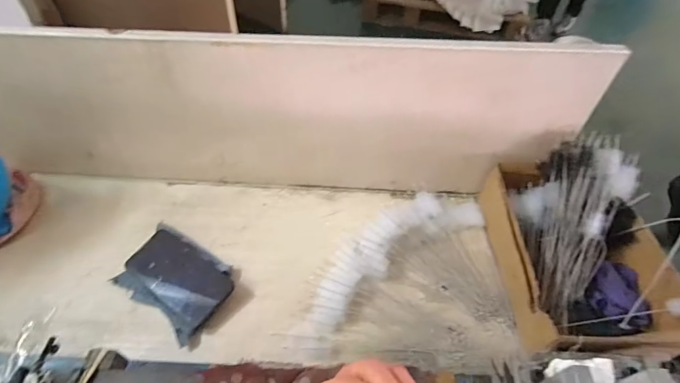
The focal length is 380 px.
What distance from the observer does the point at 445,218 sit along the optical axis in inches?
24.68

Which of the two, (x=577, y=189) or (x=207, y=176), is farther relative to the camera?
(x=207, y=176)

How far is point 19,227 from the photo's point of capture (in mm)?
598

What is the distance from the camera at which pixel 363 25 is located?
102.67 inches

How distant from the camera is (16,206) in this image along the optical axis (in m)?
0.600

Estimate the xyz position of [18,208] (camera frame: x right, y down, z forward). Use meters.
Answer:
(-0.515, 0.028, 0.601)

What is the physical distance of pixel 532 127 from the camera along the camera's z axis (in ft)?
1.869

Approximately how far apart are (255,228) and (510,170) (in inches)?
16.65

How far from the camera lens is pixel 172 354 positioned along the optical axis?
493 mm

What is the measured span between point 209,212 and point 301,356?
0.940 ft

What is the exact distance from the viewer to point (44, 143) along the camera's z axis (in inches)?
25.69

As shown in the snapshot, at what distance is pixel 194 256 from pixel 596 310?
57.3 centimetres

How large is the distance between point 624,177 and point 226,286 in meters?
0.600

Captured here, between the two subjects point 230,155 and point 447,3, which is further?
point 447,3

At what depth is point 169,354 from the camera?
1.620 ft

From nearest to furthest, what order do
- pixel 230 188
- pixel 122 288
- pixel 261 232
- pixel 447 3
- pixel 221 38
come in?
pixel 221 38 < pixel 122 288 < pixel 261 232 < pixel 230 188 < pixel 447 3

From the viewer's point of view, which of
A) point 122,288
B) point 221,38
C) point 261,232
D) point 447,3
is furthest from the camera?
point 447,3

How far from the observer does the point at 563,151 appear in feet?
1.831

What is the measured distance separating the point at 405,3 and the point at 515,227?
2.334 metres

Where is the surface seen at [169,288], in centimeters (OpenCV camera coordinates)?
(-24.2, 13.7, 53.2)

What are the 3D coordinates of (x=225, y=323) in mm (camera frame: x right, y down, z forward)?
(-159, 183, 521)

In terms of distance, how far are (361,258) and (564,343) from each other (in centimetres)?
26.8
